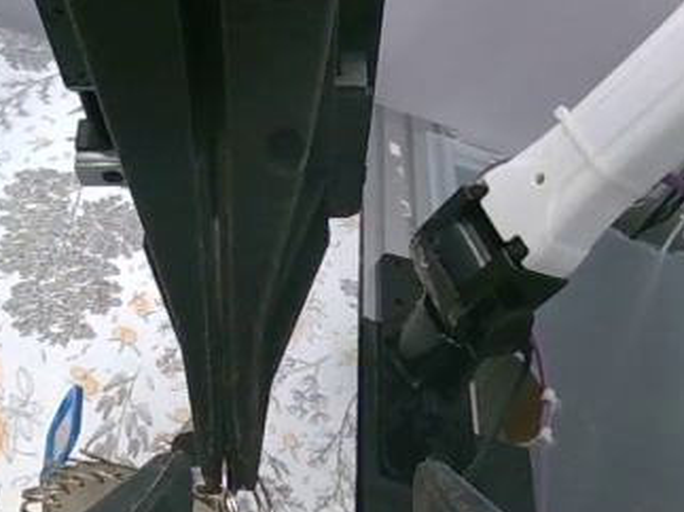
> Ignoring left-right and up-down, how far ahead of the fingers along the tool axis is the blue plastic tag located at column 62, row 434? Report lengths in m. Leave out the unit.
0.197
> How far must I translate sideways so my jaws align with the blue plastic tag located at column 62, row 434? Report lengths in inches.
left 5.6
